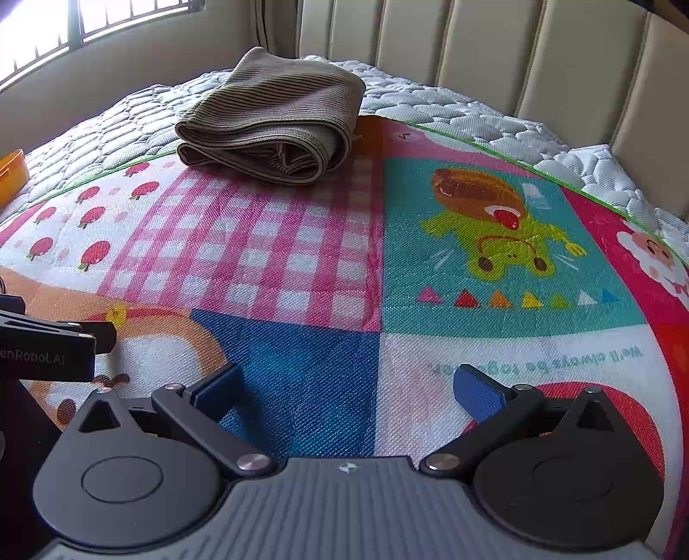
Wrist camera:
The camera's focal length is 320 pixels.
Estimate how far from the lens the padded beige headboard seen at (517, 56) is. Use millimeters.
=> 392mm
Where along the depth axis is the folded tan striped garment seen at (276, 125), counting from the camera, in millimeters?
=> 234mm
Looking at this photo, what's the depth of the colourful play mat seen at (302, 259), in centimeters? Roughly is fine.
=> 20cm
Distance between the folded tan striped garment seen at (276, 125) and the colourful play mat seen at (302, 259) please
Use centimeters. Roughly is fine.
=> 13cm
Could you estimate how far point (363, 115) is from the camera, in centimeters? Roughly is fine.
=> 36cm
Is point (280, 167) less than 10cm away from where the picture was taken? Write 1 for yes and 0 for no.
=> 0
